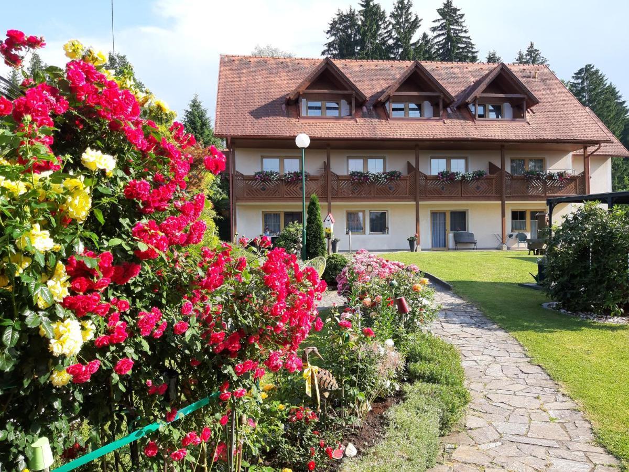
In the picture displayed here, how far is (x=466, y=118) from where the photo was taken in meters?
20.7

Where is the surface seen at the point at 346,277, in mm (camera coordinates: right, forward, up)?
(485, 6406, -637)

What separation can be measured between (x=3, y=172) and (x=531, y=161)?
79.2 ft

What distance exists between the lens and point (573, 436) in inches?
134

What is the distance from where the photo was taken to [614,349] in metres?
5.54

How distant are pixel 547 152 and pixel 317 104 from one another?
12.2 metres

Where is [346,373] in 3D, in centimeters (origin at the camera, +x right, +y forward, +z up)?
(25, 335, -110)

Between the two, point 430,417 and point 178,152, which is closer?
point 178,152

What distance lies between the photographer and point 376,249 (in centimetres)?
1991

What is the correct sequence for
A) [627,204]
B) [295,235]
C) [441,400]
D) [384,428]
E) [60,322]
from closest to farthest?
[60,322]
[384,428]
[441,400]
[627,204]
[295,235]

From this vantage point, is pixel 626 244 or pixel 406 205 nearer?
pixel 626 244

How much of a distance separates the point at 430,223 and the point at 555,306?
13285mm

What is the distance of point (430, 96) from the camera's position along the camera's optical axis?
20.3 meters

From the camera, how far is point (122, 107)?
5.53ft

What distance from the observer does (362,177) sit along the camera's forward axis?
1908 cm

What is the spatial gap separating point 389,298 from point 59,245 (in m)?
4.28

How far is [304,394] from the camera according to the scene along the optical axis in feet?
10.3

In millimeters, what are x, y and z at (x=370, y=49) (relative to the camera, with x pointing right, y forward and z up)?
(5172, 38812, 17264)

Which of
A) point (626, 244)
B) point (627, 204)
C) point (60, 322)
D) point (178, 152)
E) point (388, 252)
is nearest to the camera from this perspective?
point (60, 322)

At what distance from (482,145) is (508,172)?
182cm

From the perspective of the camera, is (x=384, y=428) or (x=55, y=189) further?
(x=384, y=428)

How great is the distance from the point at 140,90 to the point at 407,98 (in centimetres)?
1981

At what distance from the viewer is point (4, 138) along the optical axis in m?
1.29
